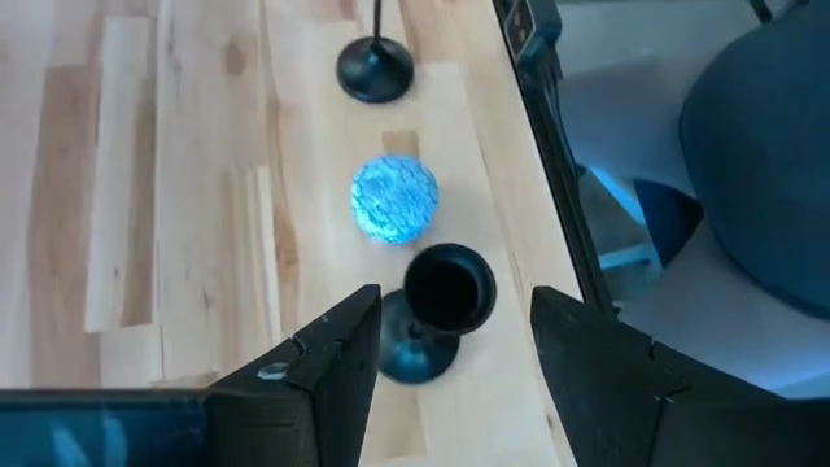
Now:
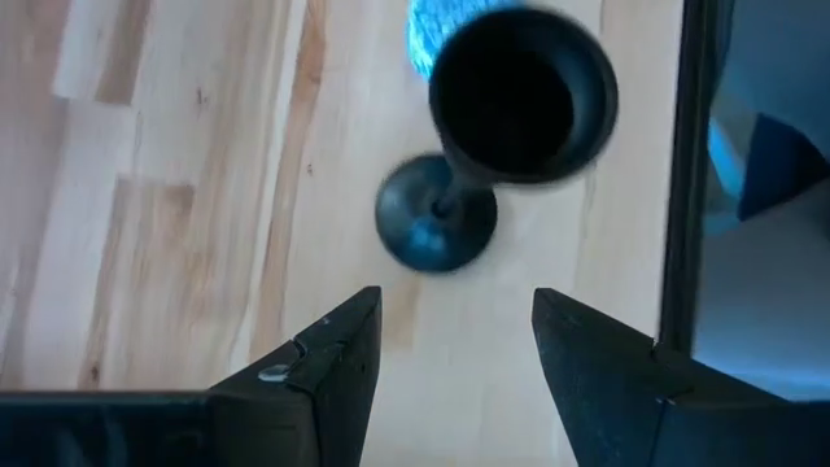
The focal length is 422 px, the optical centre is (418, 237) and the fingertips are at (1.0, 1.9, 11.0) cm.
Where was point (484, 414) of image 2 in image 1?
out of view
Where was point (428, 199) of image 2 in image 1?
[405, 325]
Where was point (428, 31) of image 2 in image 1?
[370, 211]
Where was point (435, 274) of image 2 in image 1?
[426, 382]
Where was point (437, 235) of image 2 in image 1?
[419, 352]
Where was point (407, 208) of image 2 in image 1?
[392, 336]
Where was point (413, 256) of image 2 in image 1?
[405, 372]
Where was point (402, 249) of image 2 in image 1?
[396, 369]
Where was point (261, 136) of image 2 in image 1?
[262, 318]
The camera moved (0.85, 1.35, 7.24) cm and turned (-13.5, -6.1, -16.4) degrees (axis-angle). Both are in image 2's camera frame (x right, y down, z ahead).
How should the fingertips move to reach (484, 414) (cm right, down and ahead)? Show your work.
Same point in image 1: out of view, so can't triangulate
Depth: about 23.7 cm
Right of the camera = (x - centre x) * depth / focal length = (484 - 418) * 23.7 / 422 = 3.7 cm
Down from the camera = (y - centre y) * depth / focal length = (414 - 237) * 23.7 / 422 = 9.9 cm
From the fingertips = (right, down, depth) - fingertips = (3.7, 9.9, 23.7) - (1.0, 1.9, 11.0) = (2.7, 8.0, 12.7) cm
Between the fingers? no
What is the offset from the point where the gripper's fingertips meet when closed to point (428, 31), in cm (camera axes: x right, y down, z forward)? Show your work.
Same point in image 1: (370, 211)
Lens distortion: small
Corrected for the turn = (370, 211) rotated by (13.5, 6.1, 16.4) degrees = (438, 103)
Disparity in y = 103 - 31 = 72 px
Pixels from centre = 103 - 237 = -134 px
Depth = (focal length * move down - pixels from centre * move ahead) / disparity = (422 * 1.35 - (-134) * 7.24) / 72 = (569.7 - (-970.16)) / 72 = 1539.86 / 72 = 21.4 cm
Right of the camera = (x - centre x) * depth / focal length = (428 - 418) * 21.4 / 422 = 0.5 cm
Down from the camera = (y - centre y) * depth / focal length = (31 - 237) * 21.4 / 422 = -10.4 cm
From the fingertips = (right, down, depth) - fingertips = (0.5, -10.4, 21.4) - (1.0, 1.9, 11.0) = (-0.5, -12.3, 10.4) cm
Between the fingers? no
